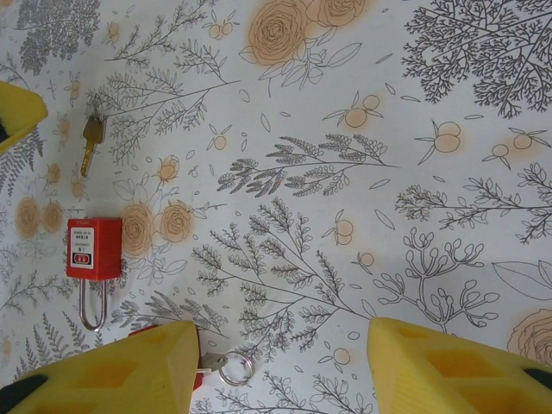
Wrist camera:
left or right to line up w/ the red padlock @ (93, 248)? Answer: left
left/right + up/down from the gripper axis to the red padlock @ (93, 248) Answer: left by 0.136 metres / down by 0.060 metres
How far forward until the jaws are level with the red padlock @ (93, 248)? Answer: 0.141 metres
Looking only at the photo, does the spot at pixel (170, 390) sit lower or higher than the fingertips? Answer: lower
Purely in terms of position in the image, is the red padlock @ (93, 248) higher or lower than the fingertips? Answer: higher
